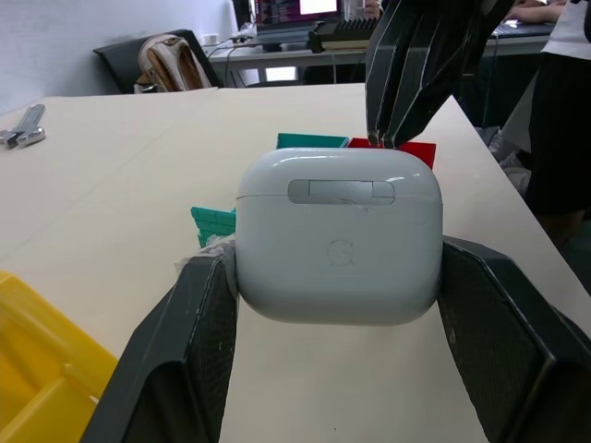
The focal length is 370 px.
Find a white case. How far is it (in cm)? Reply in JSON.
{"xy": [339, 226], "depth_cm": 8.9}
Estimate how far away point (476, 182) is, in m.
0.345
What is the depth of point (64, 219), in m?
0.345
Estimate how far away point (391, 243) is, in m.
0.088
